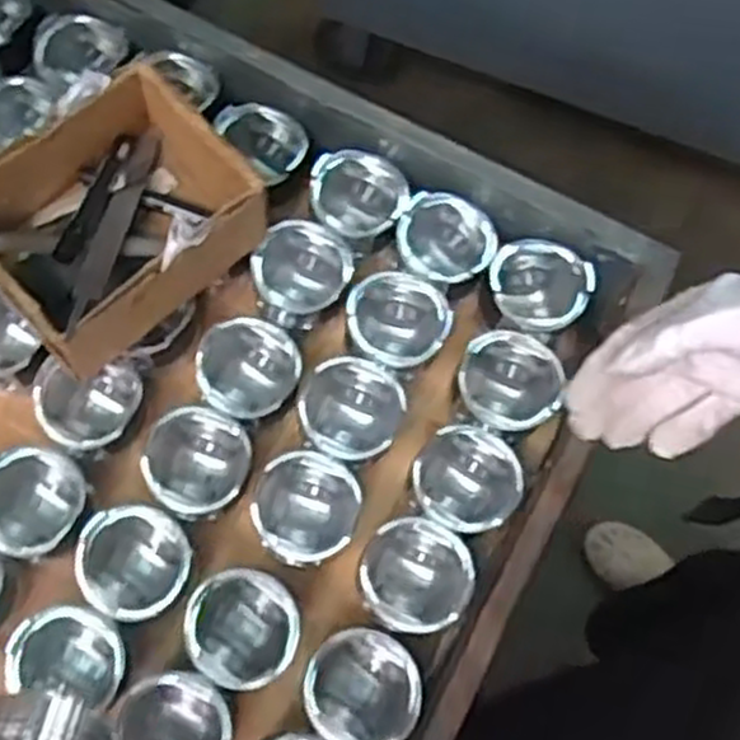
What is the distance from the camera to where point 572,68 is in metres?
1.299

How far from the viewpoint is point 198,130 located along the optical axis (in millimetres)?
694

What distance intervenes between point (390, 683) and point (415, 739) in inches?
1.99

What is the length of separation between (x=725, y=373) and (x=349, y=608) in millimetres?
400

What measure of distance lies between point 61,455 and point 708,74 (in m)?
0.960

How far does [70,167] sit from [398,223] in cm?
27.3

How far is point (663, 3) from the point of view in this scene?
3.745 ft

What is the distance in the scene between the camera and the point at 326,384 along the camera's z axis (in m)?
0.760

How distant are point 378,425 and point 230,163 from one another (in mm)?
255

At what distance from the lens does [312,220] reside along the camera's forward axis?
0.790m

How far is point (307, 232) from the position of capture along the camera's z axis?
2.561 ft

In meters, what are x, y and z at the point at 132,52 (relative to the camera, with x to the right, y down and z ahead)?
(-0.215, -0.287, 0.818)

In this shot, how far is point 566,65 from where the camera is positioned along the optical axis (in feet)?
4.264

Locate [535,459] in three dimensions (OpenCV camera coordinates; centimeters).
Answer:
(13.9, 7.5, 81.8)

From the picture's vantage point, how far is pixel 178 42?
2.677ft

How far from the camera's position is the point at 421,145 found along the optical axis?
2.589 feet

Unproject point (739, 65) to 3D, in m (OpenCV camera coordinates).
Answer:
(0.459, -0.386, 1.196)
